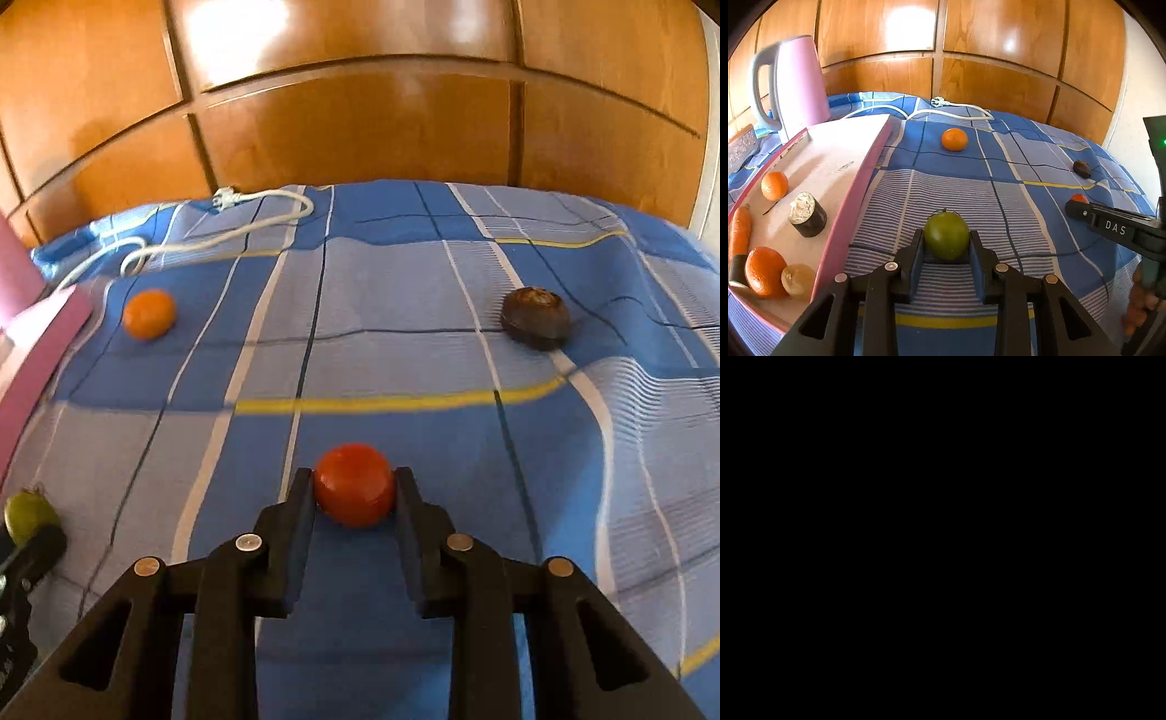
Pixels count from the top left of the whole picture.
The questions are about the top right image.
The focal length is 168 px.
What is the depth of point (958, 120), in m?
0.321
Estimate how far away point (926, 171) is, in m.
0.195
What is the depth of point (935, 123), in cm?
28.6
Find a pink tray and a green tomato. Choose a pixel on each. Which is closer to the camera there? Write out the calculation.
Pink tray: at (856, 191), depth: about 12.8 cm
Green tomato: at (946, 234), depth: about 10.3 cm
Compare the depths: 10.3 < 12.8
Closer: green tomato
